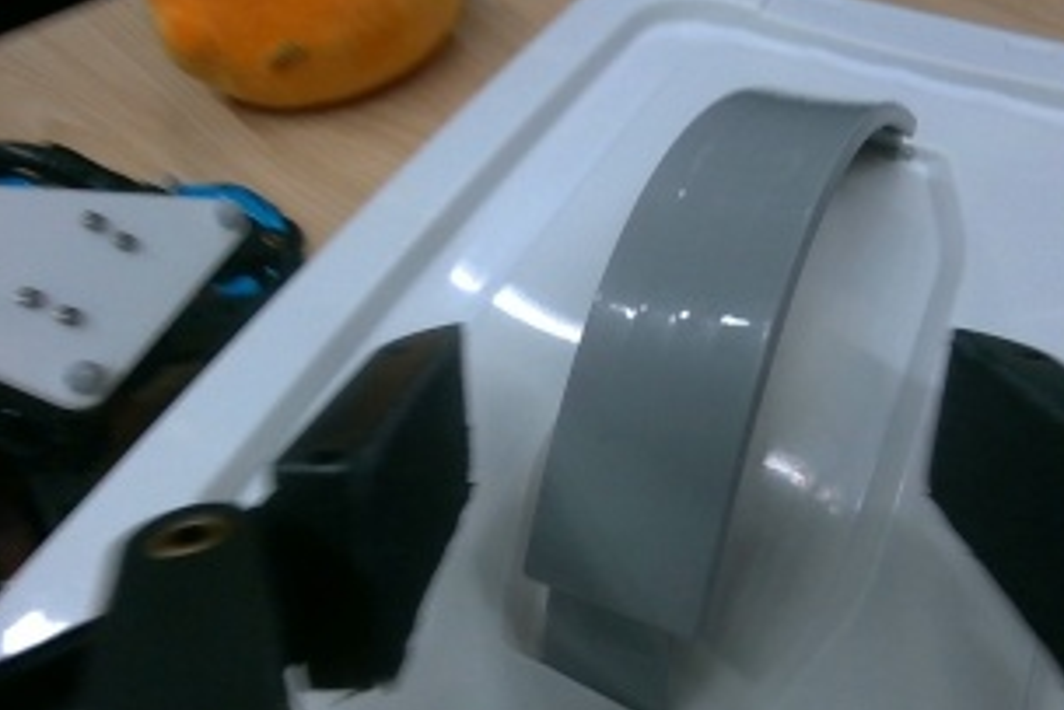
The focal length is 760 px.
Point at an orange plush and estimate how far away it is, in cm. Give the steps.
Pixel: (302, 12)
Edges: (155, 17), (456, 17)
Size in pixels = 456 - 155 = 301 px
Physical size ~ 13.4 cm
Depth = focal length * physical size / size in pixels = 760 * 13.4 / 301 = 33.8 cm
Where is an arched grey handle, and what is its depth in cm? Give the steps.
Pixel: (656, 424)
Edges: (587, 333), (758, 405)
Size in pixels = sqrt((758 - 587)**2 + (405 - 333)**2) = 186 px
Physical size ~ 2.4 cm
Depth = focal length * physical size / size in pixels = 760 * 2.4 / 186 = 9.8 cm
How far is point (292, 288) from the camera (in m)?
0.148
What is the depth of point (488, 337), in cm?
15.2
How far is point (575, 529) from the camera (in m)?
0.100
